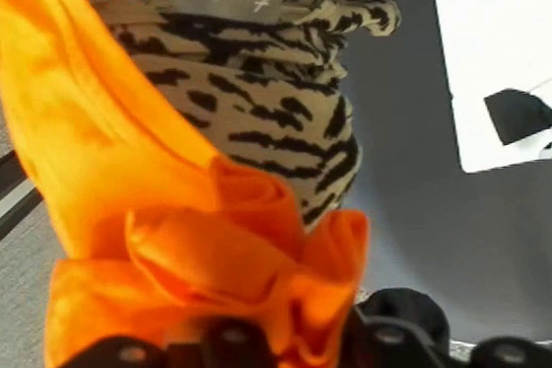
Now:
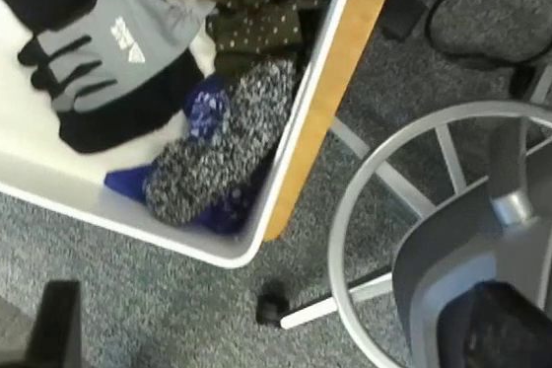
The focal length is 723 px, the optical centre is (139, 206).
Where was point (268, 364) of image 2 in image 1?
hidden
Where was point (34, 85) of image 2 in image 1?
out of view
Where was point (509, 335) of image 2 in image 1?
on the gripper
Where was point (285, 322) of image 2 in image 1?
hidden
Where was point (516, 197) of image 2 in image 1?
out of view
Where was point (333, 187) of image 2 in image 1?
out of view
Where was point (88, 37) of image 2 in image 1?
out of view
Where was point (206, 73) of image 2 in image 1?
out of view
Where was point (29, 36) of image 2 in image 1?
out of view
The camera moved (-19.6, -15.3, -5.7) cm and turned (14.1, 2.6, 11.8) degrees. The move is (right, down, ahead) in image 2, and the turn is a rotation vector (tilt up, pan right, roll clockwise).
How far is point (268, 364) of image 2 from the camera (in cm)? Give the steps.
In image 1: hidden, so can't triangulate
Depth by eye: about 153.7 cm
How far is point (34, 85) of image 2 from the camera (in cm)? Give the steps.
In image 1: out of view, so can't triangulate
Depth by eye: about 80.1 cm
